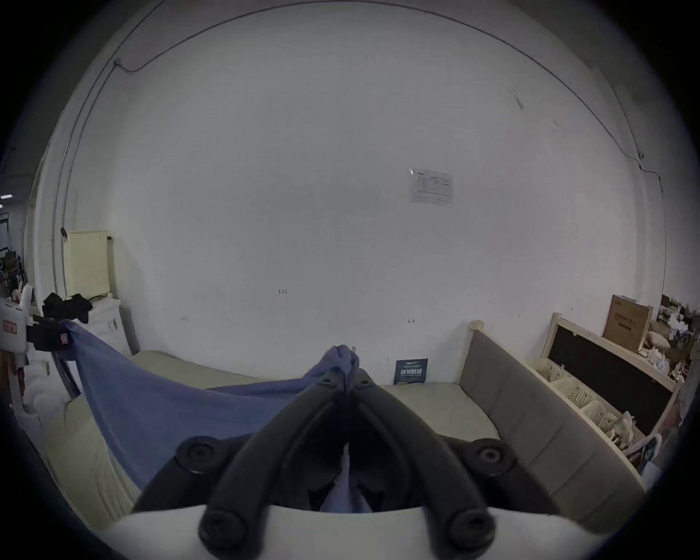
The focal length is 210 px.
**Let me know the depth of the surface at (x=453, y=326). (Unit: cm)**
96.9 cm.

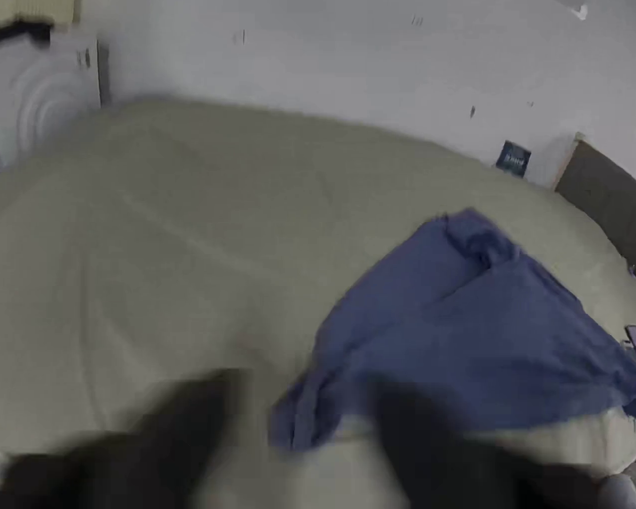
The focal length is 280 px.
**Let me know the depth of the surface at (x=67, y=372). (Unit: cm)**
16.7 cm.

